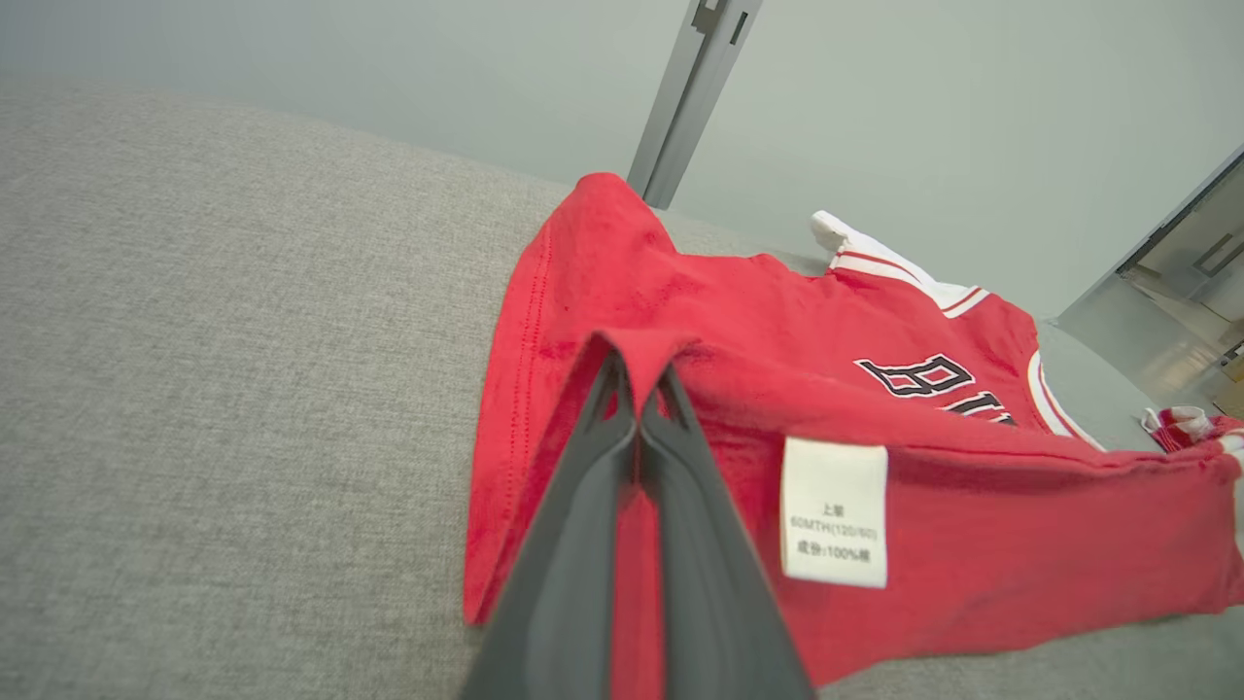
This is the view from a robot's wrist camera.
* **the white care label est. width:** 0.027 m.
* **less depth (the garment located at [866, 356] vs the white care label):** The white care label.
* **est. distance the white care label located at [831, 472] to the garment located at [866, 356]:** 0.196 m.
